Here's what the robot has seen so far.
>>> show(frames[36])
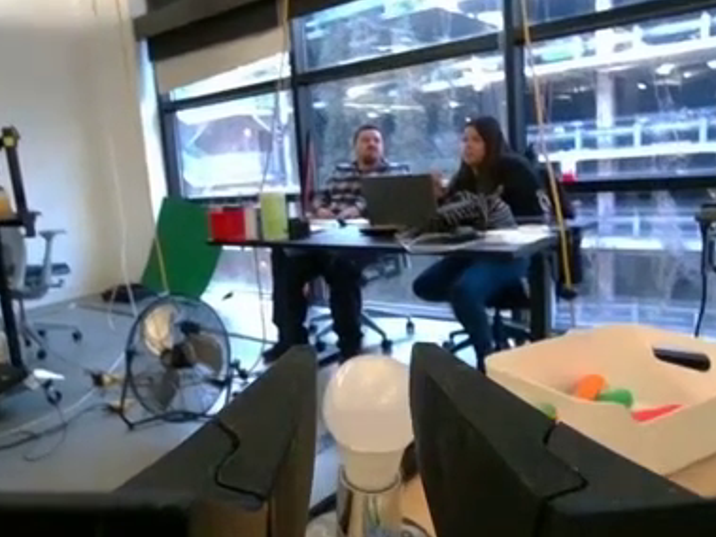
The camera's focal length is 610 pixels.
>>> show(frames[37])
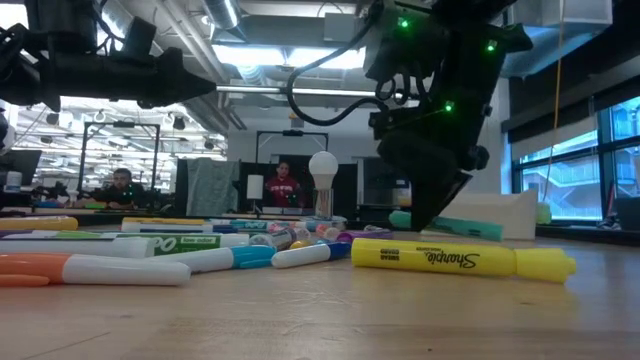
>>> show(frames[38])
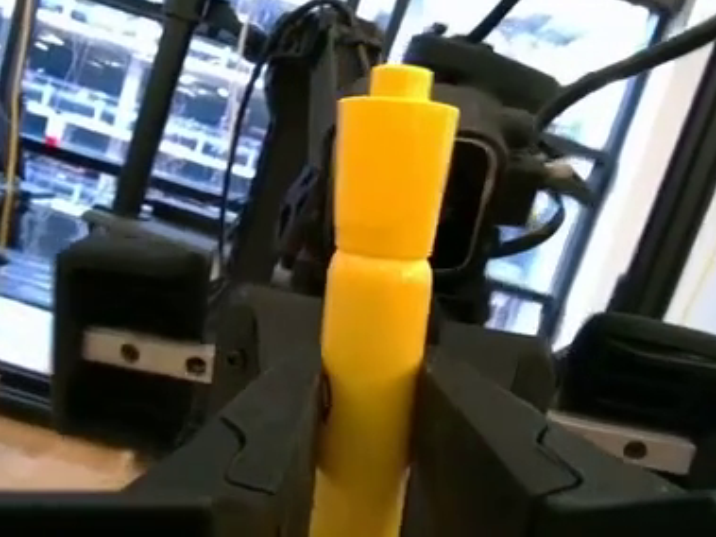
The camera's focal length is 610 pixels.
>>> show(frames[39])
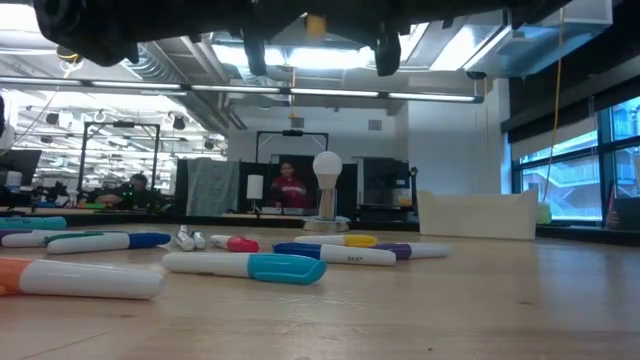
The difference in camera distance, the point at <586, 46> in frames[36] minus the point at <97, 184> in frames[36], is -4.7 feet.
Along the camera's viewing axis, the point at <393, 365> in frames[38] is 0.3 feet out.
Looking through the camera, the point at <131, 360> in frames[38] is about 0.6 feet away.
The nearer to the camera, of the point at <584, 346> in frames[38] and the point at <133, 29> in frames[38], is the point at <584, 346> in frames[38].
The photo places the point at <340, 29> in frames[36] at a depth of 13.0 feet.
